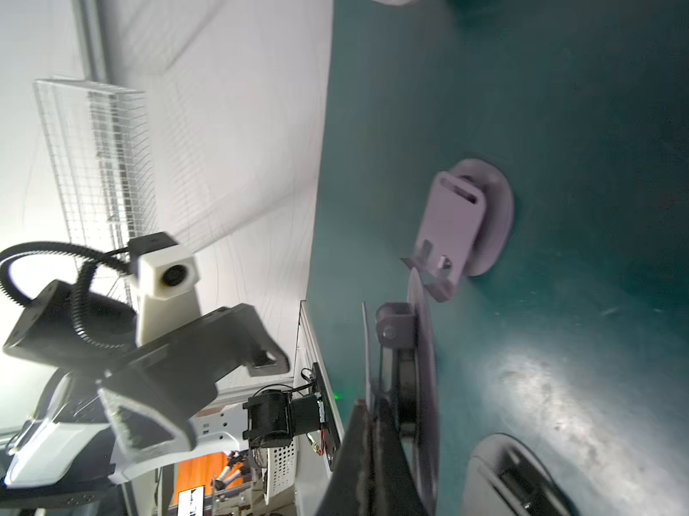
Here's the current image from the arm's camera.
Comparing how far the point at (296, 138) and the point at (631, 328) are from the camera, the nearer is the point at (631, 328).
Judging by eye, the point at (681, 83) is 109 mm from the camera.
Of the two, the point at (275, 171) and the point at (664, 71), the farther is the point at (275, 171).
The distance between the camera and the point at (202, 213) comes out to 671 mm.
